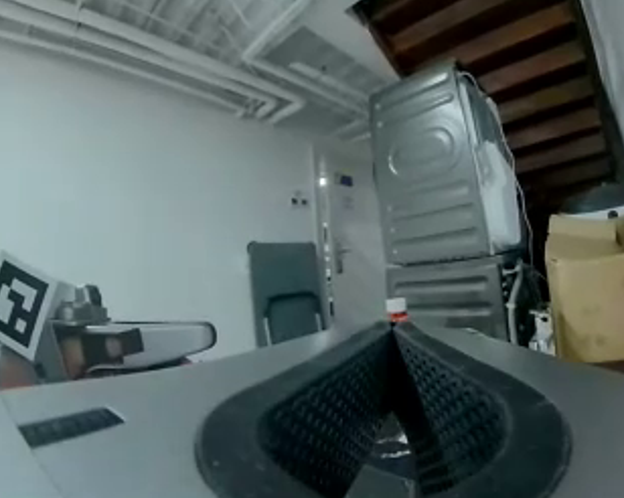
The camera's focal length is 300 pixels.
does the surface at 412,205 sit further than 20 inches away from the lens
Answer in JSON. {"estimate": true}
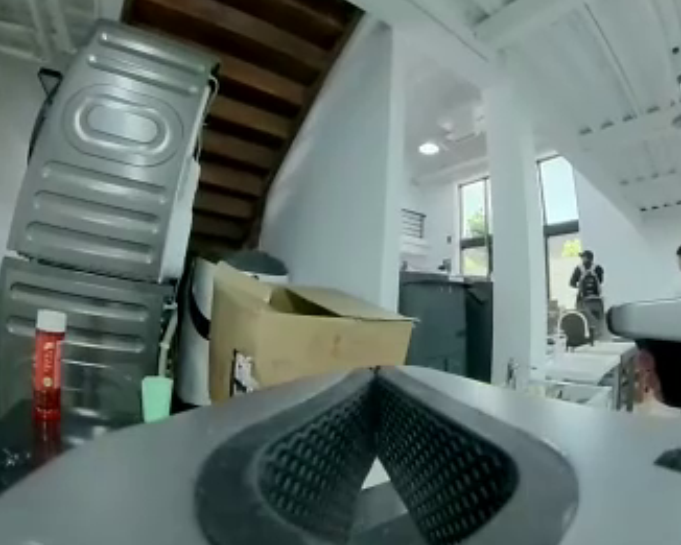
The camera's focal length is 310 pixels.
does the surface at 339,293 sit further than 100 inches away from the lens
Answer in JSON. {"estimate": false}
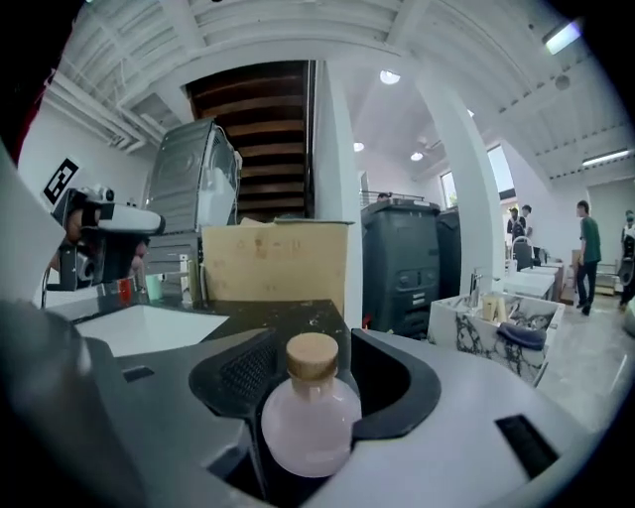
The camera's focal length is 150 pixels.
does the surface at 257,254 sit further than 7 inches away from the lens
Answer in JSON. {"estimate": true}
